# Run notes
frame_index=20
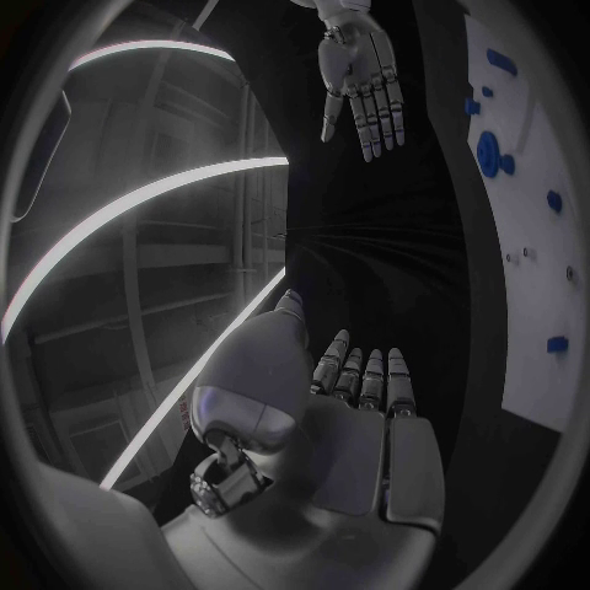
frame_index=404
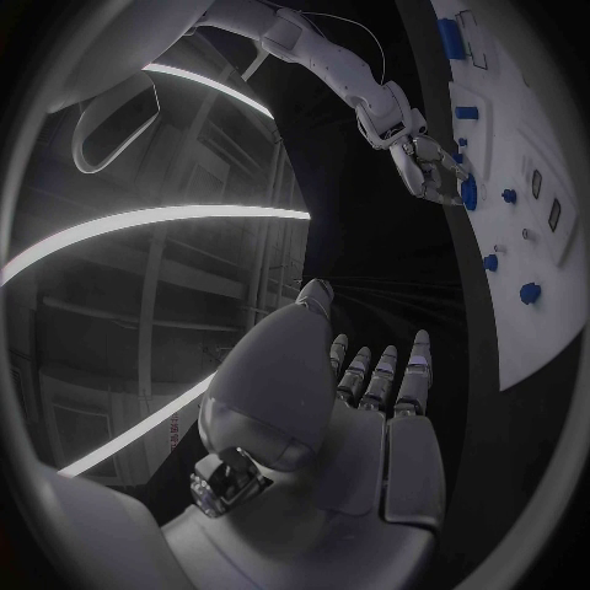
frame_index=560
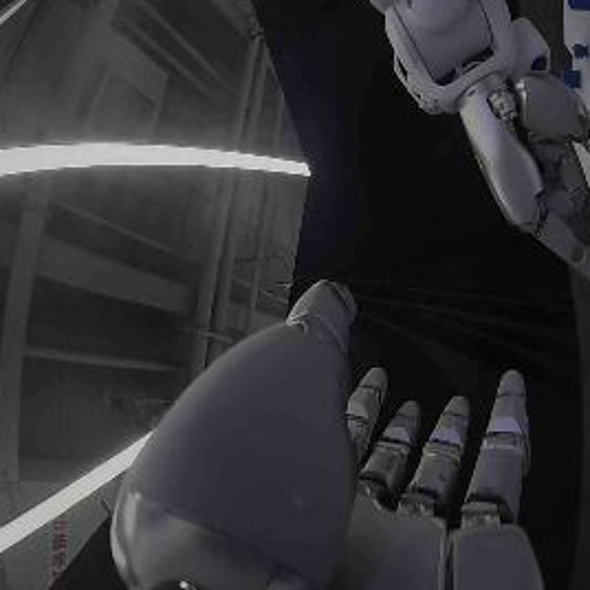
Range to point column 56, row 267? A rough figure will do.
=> I'd say 1.6 metres.
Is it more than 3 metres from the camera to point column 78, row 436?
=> no
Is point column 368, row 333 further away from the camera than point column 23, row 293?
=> no
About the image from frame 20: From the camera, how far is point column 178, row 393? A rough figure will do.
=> Maybe 1.3 metres.
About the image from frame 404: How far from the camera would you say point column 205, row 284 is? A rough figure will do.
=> About 2.0 metres from the camera.
